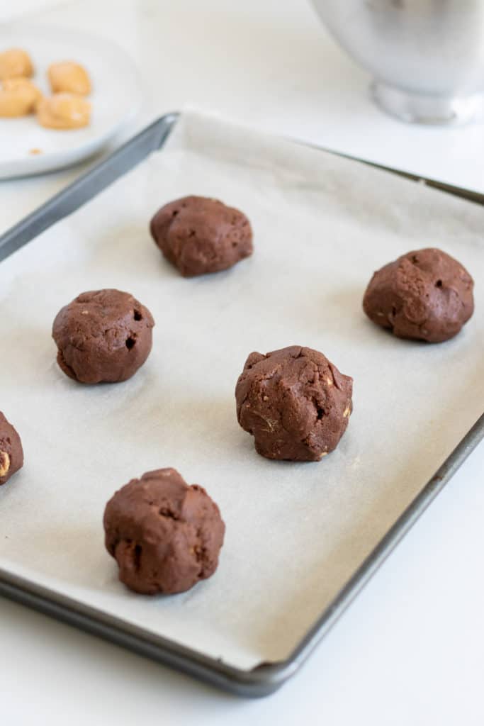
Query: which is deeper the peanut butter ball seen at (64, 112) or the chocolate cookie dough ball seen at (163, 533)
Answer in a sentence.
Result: Of the pair the peanut butter ball seen at (64, 112) and the chocolate cookie dough ball seen at (163, 533), the one farther out is the peanut butter ball.
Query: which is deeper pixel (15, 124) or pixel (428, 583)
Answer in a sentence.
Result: Of the pair pixel (15, 124) and pixel (428, 583), the one farther out is pixel (15, 124).
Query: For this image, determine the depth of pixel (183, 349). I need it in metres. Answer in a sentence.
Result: The distance from the camera to pixel (183, 349) is 0.890 m.
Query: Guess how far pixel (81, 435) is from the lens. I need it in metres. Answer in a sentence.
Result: Seen from the camera, pixel (81, 435) lies at a depth of 0.827 m.
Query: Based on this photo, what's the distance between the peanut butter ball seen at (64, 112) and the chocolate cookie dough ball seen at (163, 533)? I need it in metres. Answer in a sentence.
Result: The peanut butter ball seen at (64, 112) and the chocolate cookie dough ball seen at (163, 533) are 0.418 m apart.
